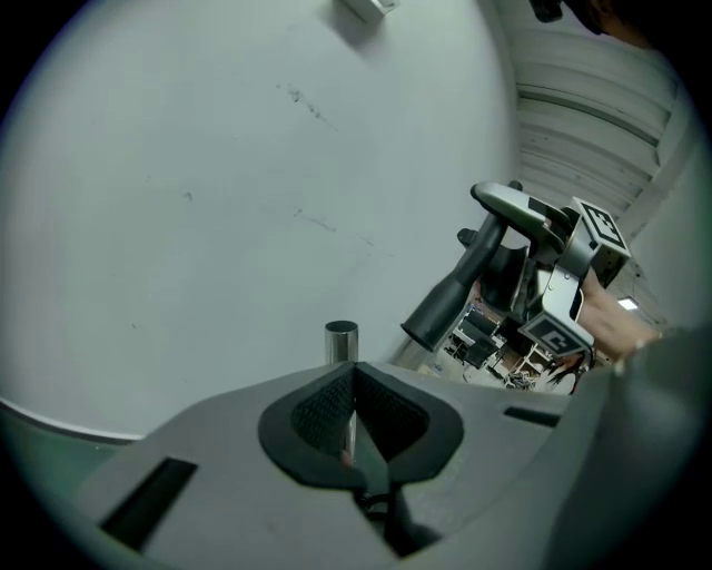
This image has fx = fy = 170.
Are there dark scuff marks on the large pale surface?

Yes, there are several dark scuff marks on it.

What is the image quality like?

It is a wide fisheye view with dark corners and a slightly soft look.

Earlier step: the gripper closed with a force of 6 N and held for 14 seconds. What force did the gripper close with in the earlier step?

6 N

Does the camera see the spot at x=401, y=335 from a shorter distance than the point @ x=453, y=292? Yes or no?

No.

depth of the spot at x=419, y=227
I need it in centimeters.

50.0

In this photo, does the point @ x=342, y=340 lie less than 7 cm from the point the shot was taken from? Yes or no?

No.

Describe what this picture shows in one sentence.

A gripper with dark jaws is around a shiny metal tube in front of a pale, scuffed surface, while a hand on the right holds another gripper-like device with black-and-white markers that has a black tubular object in it.

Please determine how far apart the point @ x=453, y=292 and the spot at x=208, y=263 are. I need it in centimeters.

31.8

